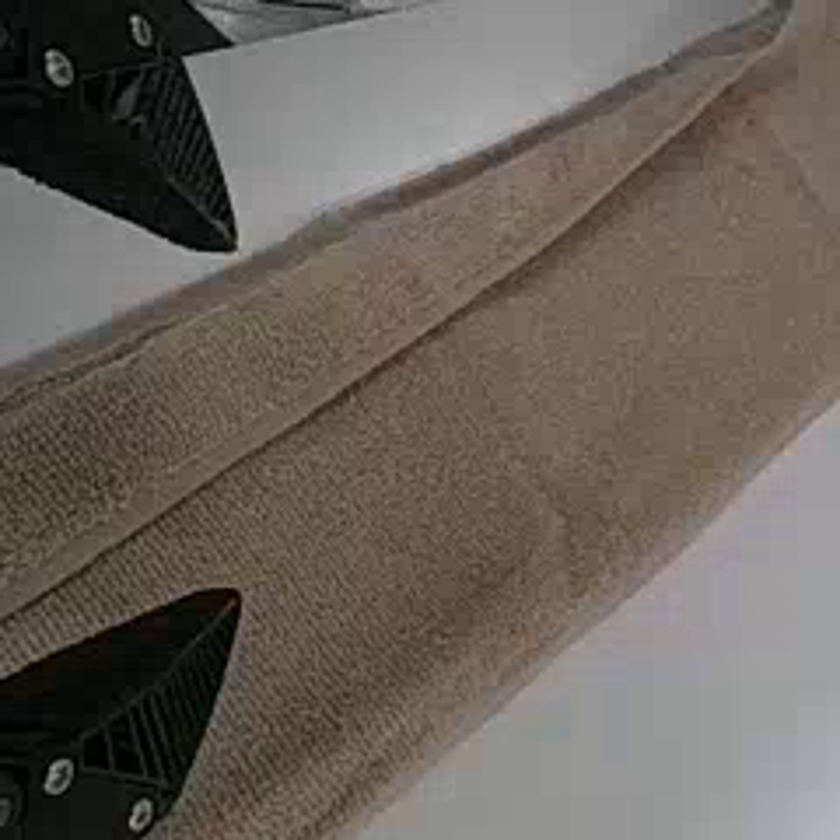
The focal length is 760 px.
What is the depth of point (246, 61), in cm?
25.7
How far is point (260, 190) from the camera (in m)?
0.243
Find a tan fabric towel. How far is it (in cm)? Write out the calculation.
Position in the image: (411, 432)
Edge pixels: (391, 192), (589, 625)
Apparent size = √((589 - 391)² + (625 - 192)²) = 476 px
Actual size ≈ 15.6 cm
Distance = focal length · actual size / apparent size = 760 · 15.6 / 476 = 24.9 cm
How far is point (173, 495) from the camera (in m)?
0.198
